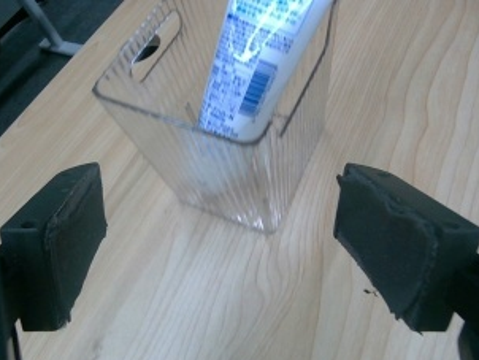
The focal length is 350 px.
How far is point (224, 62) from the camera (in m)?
0.198
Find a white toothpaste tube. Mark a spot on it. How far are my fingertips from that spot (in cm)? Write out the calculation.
Where the fingertips would meet: pixel (225, 196), depth: about 11.2 cm
White toothpaste tube: pixel (270, 27), depth: about 17.9 cm
Ahead = object depth - fingertip depth = 17.9 - 11.2 = 6.7 cm
Right of the fingertips: about 2.9 cm
Down from the fingertips: about -8.7 cm
Distance = sqrt(ahead^2 + right^2 + down^2) = sqrt(6.7^2 + 2.9^2 + (-8.7)^2) = 11.4 cm
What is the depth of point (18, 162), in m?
0.337
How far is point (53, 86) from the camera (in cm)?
38.5
